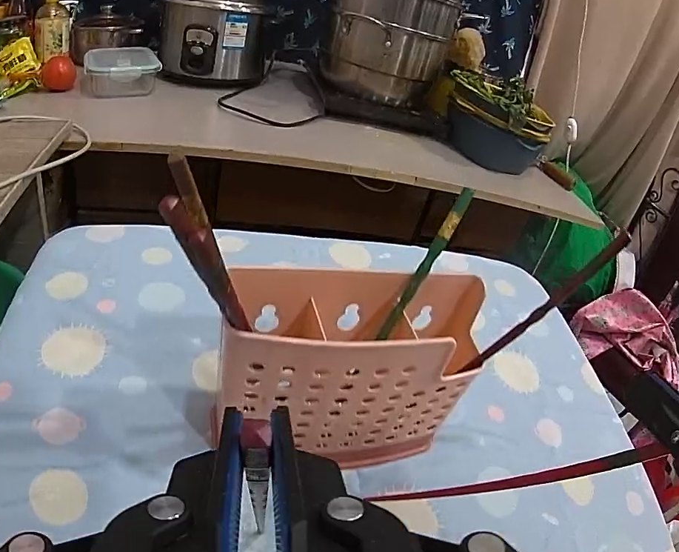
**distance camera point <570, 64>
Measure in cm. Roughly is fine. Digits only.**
107

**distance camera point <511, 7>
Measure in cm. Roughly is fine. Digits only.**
105

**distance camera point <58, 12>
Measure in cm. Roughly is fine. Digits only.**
77

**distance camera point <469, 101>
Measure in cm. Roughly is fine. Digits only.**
85

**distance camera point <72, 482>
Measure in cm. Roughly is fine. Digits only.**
26

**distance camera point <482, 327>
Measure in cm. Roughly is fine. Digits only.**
53

